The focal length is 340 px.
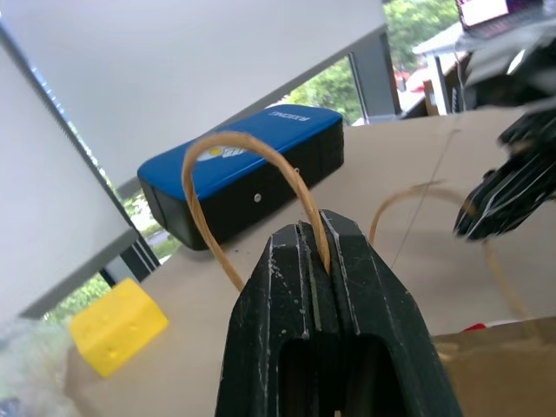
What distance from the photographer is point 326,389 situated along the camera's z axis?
2.45 inches

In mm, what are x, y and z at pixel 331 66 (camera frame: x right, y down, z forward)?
(182, -496, 1180)

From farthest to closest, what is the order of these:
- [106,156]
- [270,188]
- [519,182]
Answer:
[106,156] → [270,188] → [519,182]

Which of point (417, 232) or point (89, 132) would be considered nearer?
point (417, 232)

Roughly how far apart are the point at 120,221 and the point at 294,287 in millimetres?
689

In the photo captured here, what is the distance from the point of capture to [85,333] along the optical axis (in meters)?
0.400

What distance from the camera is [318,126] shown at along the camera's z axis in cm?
57.6

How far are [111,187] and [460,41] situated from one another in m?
1.368

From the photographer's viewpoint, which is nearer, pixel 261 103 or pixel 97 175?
pixel 97 175

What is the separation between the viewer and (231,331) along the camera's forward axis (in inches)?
2.41

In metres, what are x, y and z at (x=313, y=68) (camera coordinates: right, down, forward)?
(0.111, -0.458, 1.104)

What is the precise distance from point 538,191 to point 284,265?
0.200m

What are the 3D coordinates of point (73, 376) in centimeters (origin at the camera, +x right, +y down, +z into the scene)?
(-25.6, 20.9, 41.9)

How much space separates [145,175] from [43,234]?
231 millimetres

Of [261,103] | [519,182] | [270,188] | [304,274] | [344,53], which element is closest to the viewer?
[304,274]

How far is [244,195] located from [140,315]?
0.210 meters

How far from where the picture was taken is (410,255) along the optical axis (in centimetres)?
39.3

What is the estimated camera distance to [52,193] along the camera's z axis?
589 millimetres

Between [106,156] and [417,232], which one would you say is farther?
[106,156]

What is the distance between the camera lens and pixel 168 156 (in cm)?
55.9

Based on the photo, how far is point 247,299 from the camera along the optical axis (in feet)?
0.213

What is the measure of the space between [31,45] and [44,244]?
0.341 m

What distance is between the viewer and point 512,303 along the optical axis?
29.7 centimetres
